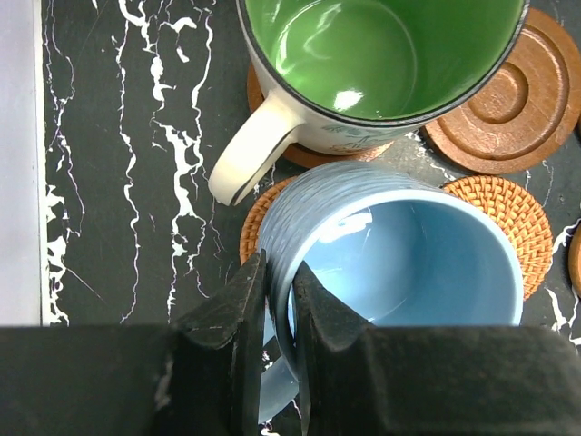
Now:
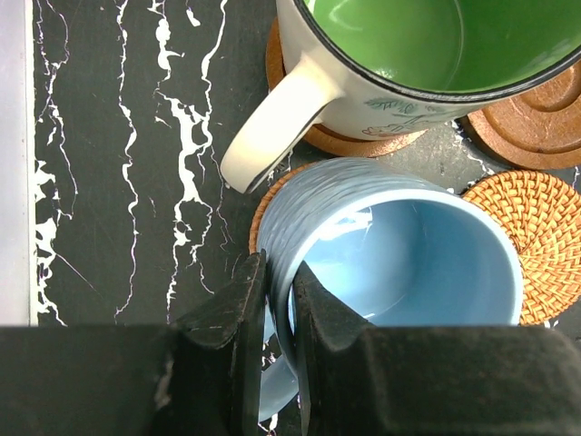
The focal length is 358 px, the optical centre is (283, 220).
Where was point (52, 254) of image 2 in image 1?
[62, 269]
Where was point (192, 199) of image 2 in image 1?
[187, 213]
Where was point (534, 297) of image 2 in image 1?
hidden
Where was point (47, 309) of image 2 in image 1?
[59, 319]
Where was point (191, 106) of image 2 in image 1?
[183, 132]
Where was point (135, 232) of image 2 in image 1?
[137, 245]
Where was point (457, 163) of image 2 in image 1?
[421, 172]
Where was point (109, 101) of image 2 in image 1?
[111, 130]
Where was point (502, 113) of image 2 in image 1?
[457, 126]
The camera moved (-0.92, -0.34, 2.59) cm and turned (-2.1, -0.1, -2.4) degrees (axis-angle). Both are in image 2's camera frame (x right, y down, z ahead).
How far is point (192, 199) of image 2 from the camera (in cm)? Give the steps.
In image 1: (187, 213)
Lens distortion: small
With the camera's turn undone = (187, 213) rotated by (2.1, 0.1, 2.4) degrees = (188, 196)
Shift in x = 188 − 192 = -4 px, too small to triangulate
Estimated depth ≈ 22.2 cm
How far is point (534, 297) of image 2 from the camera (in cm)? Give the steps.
In image 1: hidden, so can't triangulate
Estimated depth ≈ 21.9 cm
